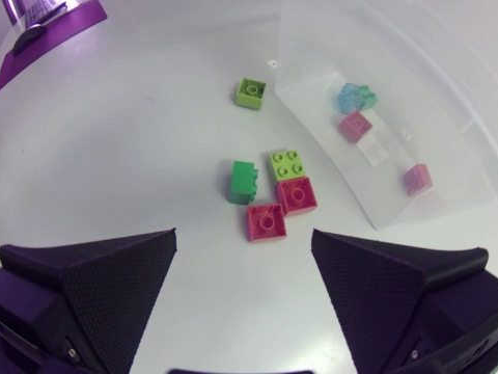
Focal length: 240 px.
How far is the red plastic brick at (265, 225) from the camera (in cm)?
22.0
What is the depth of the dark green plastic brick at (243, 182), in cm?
21.3
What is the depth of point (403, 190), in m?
0.173
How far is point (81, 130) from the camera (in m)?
0.257
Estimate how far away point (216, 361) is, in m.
0.168
